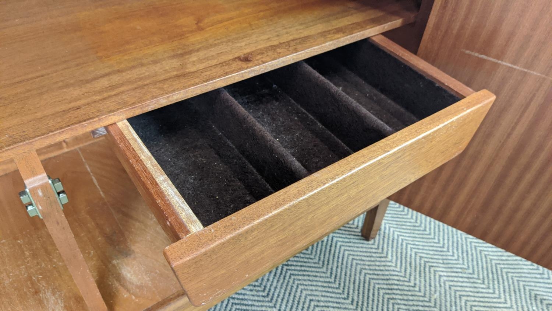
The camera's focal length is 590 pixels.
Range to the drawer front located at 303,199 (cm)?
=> approx. 59.4 cm
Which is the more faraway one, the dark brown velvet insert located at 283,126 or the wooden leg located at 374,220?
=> the wooden leg
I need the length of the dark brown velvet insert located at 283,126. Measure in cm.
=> approx. 38.5 cm
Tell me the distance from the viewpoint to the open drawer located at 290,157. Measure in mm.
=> approx. 673 mm
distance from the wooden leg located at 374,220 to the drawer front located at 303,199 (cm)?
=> approx. 47.2 cm
